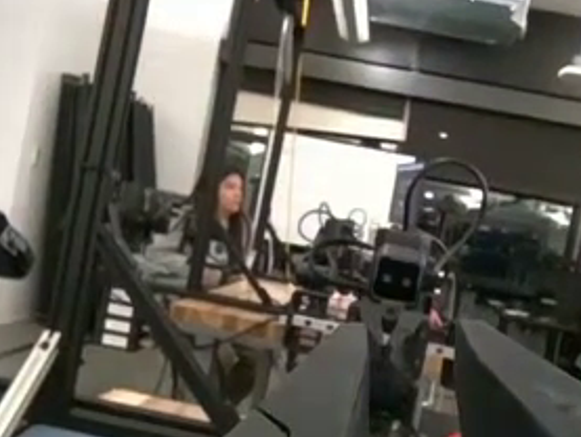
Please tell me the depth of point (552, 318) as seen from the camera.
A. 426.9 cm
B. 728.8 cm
A
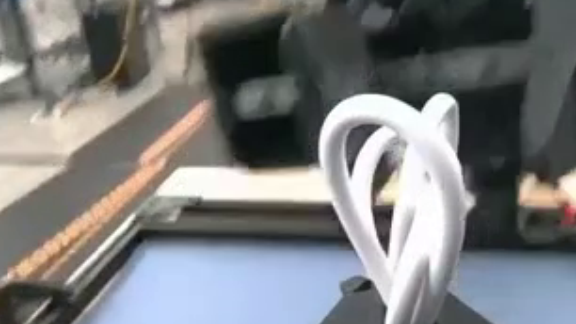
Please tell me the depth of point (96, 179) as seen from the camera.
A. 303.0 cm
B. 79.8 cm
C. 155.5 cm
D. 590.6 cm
A
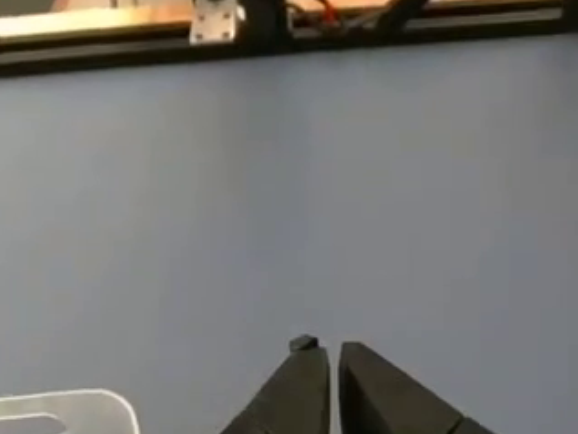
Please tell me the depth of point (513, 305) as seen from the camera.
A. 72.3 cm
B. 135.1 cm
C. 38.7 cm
C
